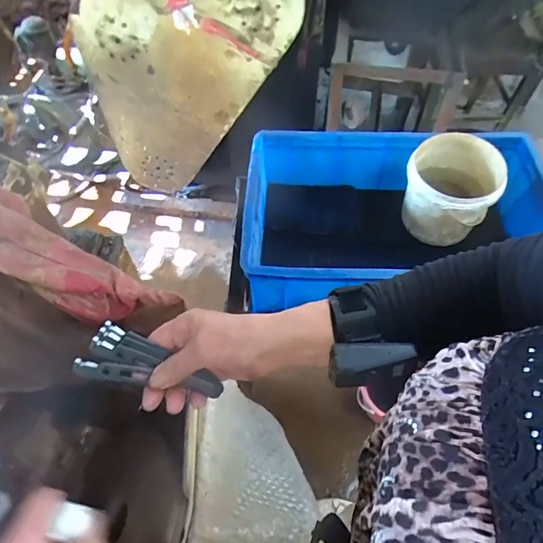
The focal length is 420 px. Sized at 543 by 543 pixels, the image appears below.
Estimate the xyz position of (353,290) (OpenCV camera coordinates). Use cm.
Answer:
(7.1, 1.6, 36.2)

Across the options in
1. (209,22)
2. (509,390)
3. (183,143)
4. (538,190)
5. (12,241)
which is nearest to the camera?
(509,390)

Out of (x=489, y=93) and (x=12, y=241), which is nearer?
(x=12, y=241)

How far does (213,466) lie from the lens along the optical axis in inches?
19.62

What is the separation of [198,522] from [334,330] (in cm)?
27.7

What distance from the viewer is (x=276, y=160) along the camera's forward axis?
0.857 meters

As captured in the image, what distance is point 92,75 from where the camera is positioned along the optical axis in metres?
1.195

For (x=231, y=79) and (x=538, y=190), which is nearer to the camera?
(x=538, y=190)

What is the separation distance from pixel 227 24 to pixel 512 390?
1.097m

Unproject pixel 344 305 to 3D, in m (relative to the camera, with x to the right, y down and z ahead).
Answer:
(0.062, 0.029, 0.356)

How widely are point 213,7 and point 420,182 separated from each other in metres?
0.683

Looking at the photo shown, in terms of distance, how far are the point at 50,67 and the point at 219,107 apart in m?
0.946

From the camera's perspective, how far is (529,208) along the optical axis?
33.06 inches

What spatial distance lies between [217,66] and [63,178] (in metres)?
1.029

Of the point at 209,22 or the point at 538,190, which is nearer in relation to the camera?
the point at 538,190

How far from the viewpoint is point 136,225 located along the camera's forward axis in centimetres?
168.5

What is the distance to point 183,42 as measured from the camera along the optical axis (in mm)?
1068

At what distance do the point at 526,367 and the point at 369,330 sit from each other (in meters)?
0.145

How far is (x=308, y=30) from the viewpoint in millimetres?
1177

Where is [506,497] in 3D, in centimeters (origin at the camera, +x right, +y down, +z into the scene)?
(10.1, 9.7, 18.0)

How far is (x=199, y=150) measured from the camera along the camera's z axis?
1.355m

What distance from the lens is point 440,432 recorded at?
0.691ft

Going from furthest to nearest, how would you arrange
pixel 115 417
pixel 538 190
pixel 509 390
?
pixel 538 190 → pixel 115 417 → pixel 509 390
